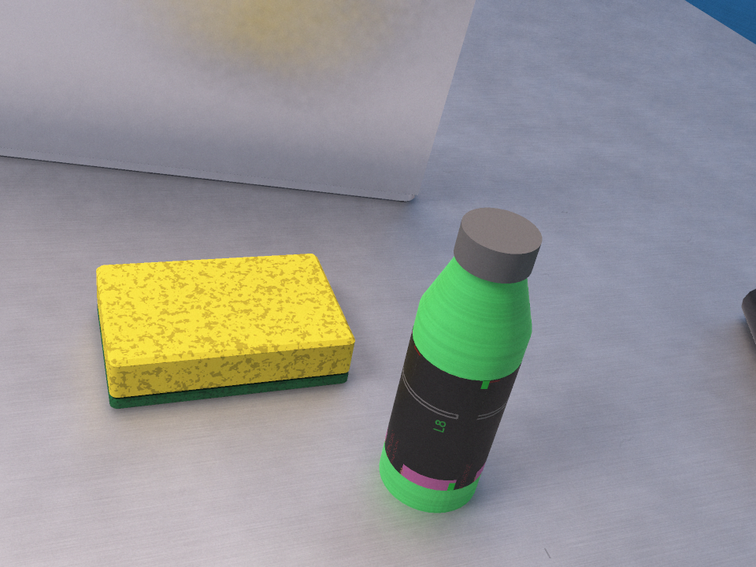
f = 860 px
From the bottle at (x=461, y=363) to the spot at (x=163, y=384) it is 145mm.
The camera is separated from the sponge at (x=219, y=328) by 399mm.
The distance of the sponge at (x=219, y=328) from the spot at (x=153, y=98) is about 178mm.
